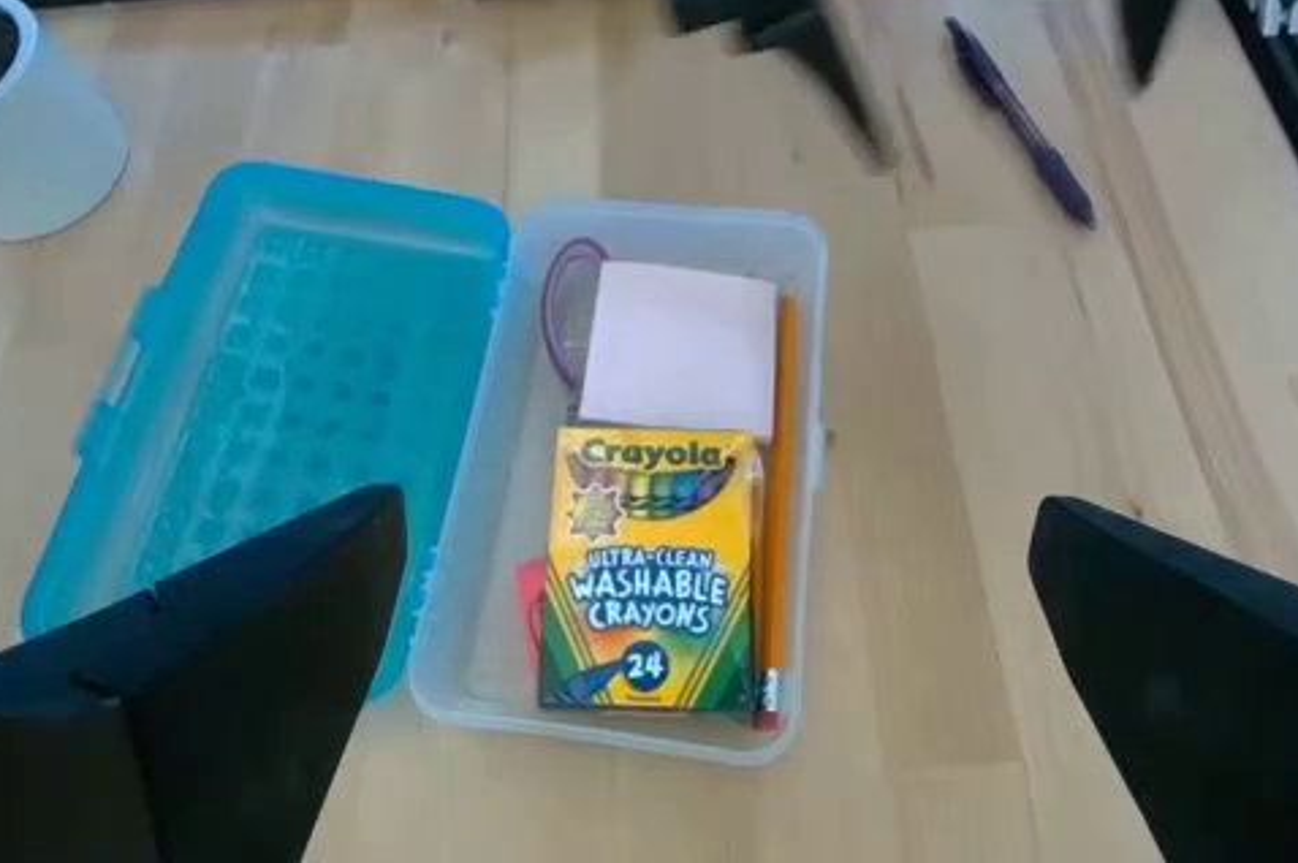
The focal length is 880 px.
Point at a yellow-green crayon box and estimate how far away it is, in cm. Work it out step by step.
Position in the image: (653, 514)
Edges: (644, 710), (655, 428)
Apparent span = √((655 − 644)² + (710 − 428)²) = 282 px
Actual span ≈ 9.5 cm
Distance from the camera = focal length × actual span / apparent span = 880 × 9.5 / 282 = 29.6 cm
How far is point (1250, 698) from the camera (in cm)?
7.2
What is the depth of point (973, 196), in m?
0.408
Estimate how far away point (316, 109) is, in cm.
46.4
